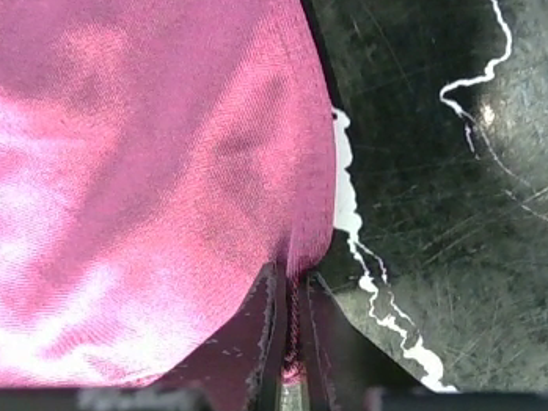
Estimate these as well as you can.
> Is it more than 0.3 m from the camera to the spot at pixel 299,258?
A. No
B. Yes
A
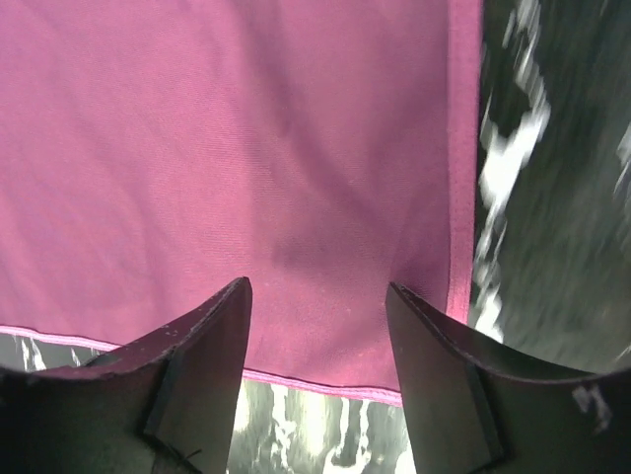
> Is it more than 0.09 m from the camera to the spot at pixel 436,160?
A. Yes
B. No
A
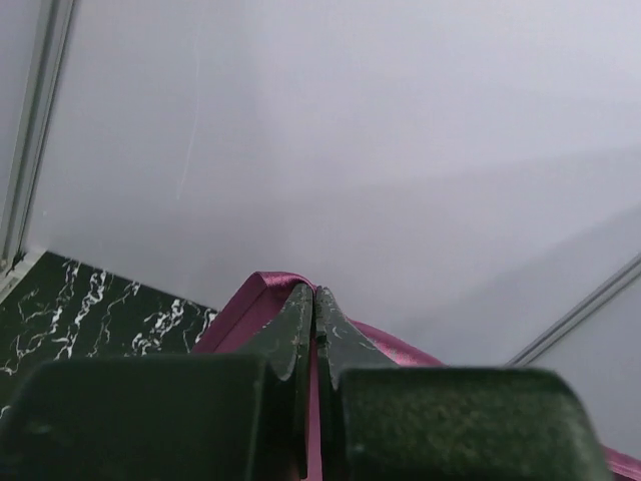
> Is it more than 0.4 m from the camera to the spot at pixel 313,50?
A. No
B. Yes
B
